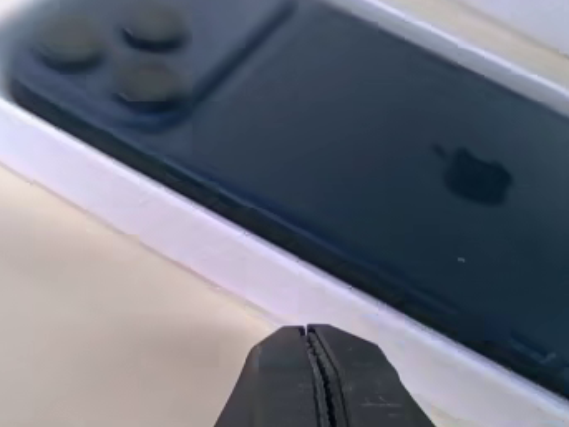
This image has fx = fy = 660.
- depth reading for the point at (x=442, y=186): 146 mm
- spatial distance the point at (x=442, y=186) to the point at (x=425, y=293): 30 mm
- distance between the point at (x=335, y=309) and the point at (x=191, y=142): 47 mm
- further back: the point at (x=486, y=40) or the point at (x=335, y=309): the point at (x=486, y=40)
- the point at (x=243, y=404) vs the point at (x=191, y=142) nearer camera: the point at (x=243, y=404)
